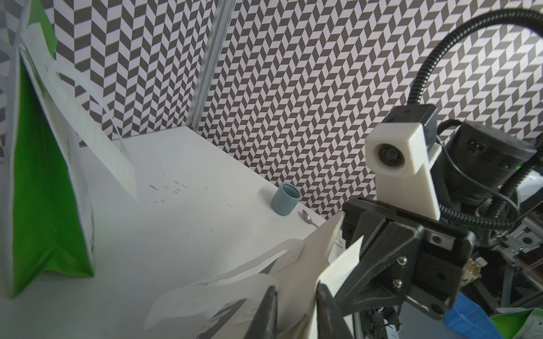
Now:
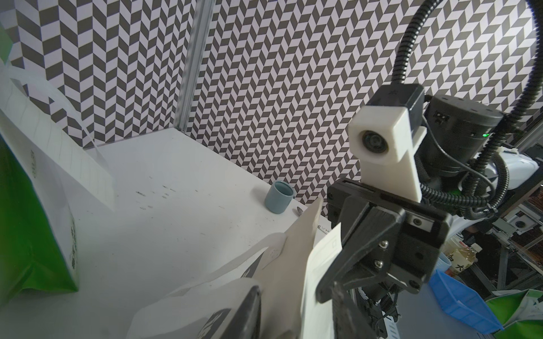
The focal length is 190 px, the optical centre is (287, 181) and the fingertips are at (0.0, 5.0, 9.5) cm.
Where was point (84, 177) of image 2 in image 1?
[112, 166]
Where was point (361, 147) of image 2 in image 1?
[376, 160]
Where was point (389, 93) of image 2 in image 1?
[404, 112]
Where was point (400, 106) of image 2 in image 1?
[414, 122]
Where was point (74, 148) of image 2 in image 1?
[105, 140]
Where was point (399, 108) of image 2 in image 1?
[414, 124]
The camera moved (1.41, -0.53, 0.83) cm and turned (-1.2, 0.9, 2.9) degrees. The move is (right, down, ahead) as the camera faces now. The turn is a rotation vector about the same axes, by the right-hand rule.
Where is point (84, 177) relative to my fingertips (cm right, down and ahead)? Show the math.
Same point in image 1: (112, 166)
Lens distortion: small
Corrected for the turn = (112, 166) rotated by (1.2, -0.9, -2.9) degrees = (106, 171)
Disparity in x = 106 - 84 = 22 px
Pixels from centre = 106 - 287 = -181 px
Depth = (focal length * move right - pixels from centre * move ahead) / disparity = (190 * 1.41 - (-181) * 0.83) / 22 = (267.9 - (-150.23)) / 22 = 418.13 / 22 = 19.0 cm
Right of the camera ≈ -20.5 cm
Down from the camera ≈ -0.4 cm
Offset = (right, down, depth) - fingertips = (-20.5, -0.4, 19.0) - (0.0, 5.0, 9.5) = (-20.5, -5.4, 9.5) cm
If I closed now, would that point be between the fingertips? no
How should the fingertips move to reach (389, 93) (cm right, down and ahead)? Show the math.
Same point in image 1: (404, 112)
Lens distortion: small
Corrected for the turn = (404, 112) rotated by (1.2, -0.9, -2.9) degrees = (397, 102)
Disparity in y = 102 - 93 = 9 px, too small to triangulate
Estimated depth ≈ 13.0 cm
Right of the camera ≈ 7.0 cm
Down from the camera ≈ -5.7 cm
Offset = (right, down, depth) - fingertips = (7.0, -5.7, 13.0) - (0.0, 5.0, 9.5) = (7.0, -10.7, 3.5) cm
If I closed now, would that point be between the fingertips? no
